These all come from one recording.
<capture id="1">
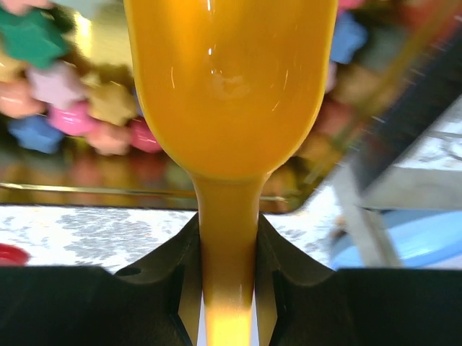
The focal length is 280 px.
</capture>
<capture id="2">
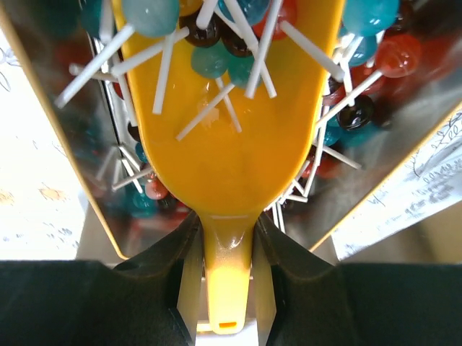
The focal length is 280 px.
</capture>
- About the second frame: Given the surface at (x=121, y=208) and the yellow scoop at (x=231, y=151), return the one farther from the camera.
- The surface at (x=121, y=208).
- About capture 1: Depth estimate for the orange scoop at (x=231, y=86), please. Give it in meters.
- 0.080 m.
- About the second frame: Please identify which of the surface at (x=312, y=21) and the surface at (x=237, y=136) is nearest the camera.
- The surface at (x=312, y=21).
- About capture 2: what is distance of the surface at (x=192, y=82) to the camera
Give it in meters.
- 0.105 m.
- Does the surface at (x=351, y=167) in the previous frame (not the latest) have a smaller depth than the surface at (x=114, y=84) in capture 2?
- No.
